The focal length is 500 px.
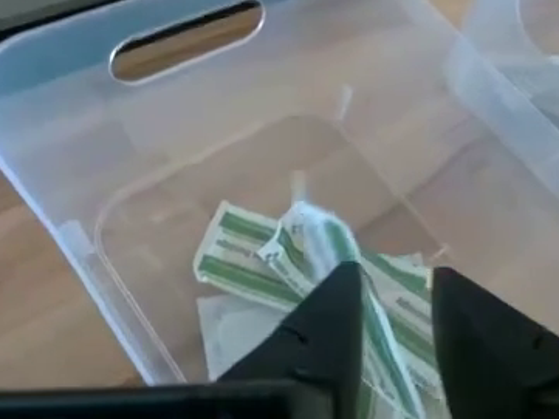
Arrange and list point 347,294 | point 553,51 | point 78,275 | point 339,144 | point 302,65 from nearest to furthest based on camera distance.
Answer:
point 347,294, point 78,275, point 339,144, point 302,65, point 553,51

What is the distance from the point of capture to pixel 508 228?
0.733 ft

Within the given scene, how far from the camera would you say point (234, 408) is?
0.120 ft

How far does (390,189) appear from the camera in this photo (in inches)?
8.91

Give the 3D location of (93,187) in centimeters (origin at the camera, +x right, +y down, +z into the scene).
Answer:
(-7.3, -0.9, 21.3)

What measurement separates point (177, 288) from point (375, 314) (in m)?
0.075

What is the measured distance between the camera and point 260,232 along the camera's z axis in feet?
0.651

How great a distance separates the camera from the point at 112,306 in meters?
0.191

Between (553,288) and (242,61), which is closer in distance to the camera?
(553,288)

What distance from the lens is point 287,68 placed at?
0.253 meters

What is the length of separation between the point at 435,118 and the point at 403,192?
5.1 cm

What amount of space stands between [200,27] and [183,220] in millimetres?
109

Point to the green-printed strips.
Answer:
(321, 265)

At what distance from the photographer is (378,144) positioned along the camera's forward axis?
23.8 cm

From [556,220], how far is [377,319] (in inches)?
4.46

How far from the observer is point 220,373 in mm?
179

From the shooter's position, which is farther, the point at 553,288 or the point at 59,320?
the point at 553,288

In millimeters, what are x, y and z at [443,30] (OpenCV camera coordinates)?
(95, -104, 277)
